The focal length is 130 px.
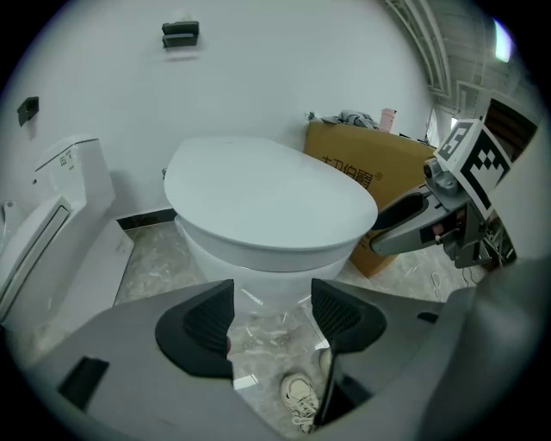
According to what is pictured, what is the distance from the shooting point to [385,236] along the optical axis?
11.9cm

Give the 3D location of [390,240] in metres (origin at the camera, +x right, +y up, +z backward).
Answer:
(0.126, -0.025, -0.112)

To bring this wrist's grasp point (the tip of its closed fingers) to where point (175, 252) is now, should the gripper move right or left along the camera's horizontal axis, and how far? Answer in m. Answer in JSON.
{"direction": "left", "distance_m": 0.526}

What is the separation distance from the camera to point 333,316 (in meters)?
0.064

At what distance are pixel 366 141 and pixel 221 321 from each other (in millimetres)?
727

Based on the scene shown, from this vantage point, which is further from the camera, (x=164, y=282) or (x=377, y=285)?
(x=377, y=285)

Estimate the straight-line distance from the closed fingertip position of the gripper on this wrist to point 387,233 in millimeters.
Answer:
124

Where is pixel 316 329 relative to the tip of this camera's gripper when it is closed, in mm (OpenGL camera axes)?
(149, -362, -272)

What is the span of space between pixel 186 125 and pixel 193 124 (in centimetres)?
3.7

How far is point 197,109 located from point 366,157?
857mm

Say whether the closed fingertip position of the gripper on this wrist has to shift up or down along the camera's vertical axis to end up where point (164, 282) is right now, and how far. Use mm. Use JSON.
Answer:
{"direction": "down", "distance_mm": 231}

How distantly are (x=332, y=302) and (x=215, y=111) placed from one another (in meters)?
0.843

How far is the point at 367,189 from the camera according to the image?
0.525 m

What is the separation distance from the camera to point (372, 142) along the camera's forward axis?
1.437ft

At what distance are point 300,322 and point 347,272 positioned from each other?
351mm

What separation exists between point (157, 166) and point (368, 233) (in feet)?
3.830

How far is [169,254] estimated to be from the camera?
55.5cm

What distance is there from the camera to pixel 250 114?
2.002ft

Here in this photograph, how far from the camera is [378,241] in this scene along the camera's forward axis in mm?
125

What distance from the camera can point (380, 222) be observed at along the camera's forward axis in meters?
0.166

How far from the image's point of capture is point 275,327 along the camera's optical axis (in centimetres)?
38.2

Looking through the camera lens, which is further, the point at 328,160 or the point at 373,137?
the point at 328,160

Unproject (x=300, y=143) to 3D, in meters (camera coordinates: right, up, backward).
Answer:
(0.183, 0.532, -0.838)

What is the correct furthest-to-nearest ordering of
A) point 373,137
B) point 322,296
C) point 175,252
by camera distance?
point 175,252 > point 373,137 > point 322,296

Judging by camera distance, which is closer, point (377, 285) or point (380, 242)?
point (380, 242)

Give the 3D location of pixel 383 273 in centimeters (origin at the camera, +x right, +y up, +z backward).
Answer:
(62.9, -32.0, -58.2)

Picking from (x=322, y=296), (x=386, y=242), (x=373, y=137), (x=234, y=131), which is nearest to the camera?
(x=322, y=296)
